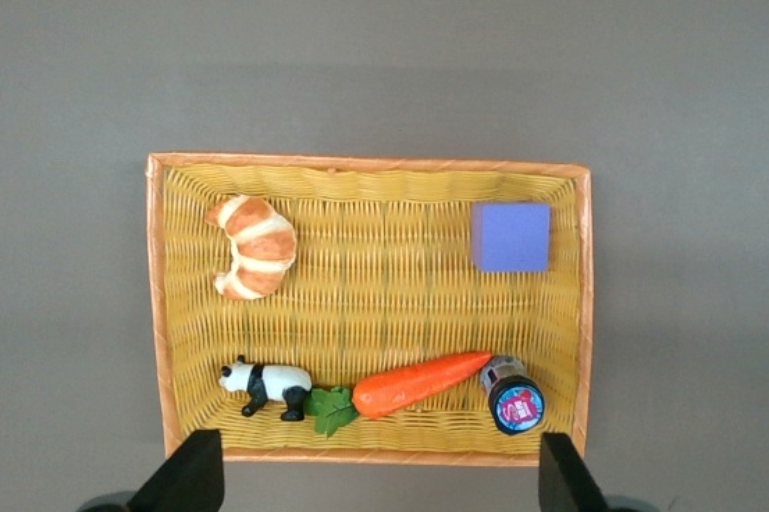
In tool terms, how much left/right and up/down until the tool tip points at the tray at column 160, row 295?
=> Adjust 220 mm left and 2 mm up.
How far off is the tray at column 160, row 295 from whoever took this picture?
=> Looks like 484 mm.
